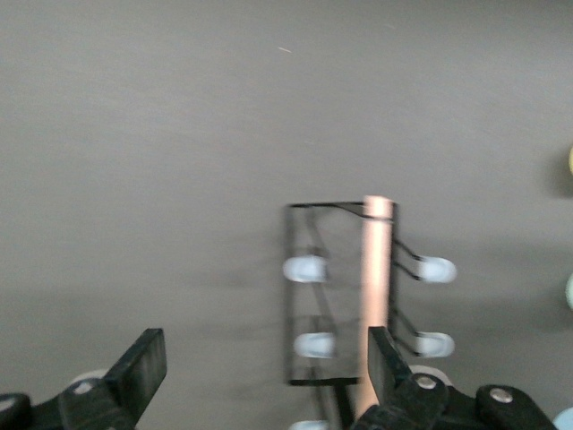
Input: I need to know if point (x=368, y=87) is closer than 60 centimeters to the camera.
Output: Yes
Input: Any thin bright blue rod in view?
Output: No
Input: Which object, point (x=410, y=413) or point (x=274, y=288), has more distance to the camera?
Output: Point (x=274, y=288)
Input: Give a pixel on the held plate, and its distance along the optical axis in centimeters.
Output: No held plate in view
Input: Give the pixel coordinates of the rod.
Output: (x=378, y=269)
